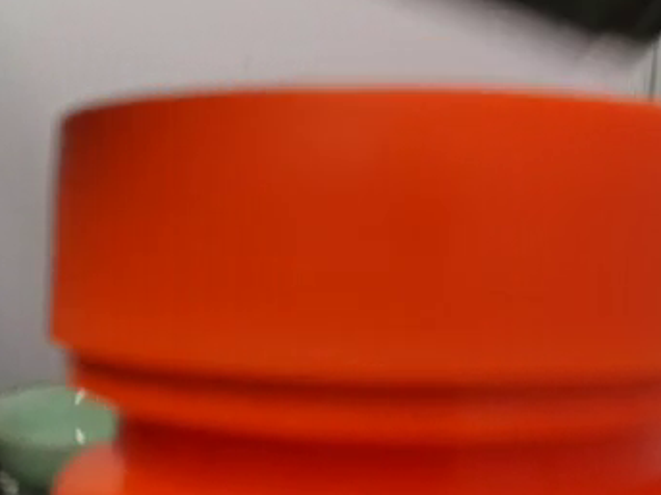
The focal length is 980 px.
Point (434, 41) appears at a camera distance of 81.9 cm.
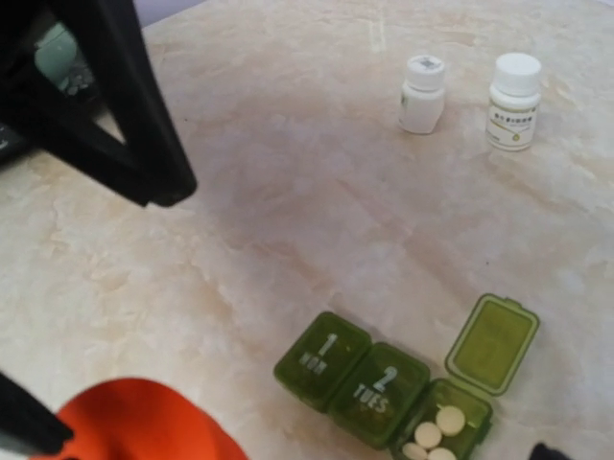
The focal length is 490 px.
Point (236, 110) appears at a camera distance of 40.0 cm.
